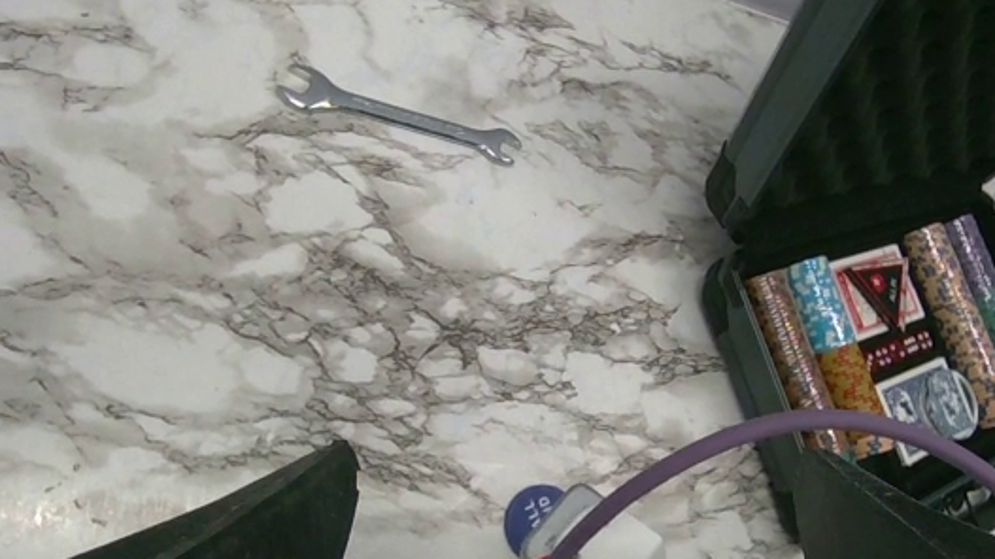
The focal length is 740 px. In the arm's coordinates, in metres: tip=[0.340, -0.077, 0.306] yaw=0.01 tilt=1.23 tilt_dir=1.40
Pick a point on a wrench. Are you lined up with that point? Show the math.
Wrench: at (399, 116)
Spot straight below the gripper: (344, 555)
Gap right in the image ≈ 0.003 m
Gap up in the image ≈ 0.271 m
Image right, in the arm's axes = (cos(yaw), sin(yaw)) = (cos(0.01), sin(0.01)) = (1.000, 0.010)
Image up, in the arm's axes = (-sin(yaw), cos(yaw)) = (-0.010, 1.000)
Move = gap right × image right + gap up × image up = 0.003 × (1.000, 0.010) + 0.271 × (-0.010, 1.000) = (0.000, 0.271) m
Goal = tip + move = (0.340, -0.077) + (0.000, 0.271) = (0.340, 0.194) m
Length of the move = √(0.000² + 0.271²) = 0.271 m
Lined up (within 0.02 m)? 0.271 ≥ 0.02, so no
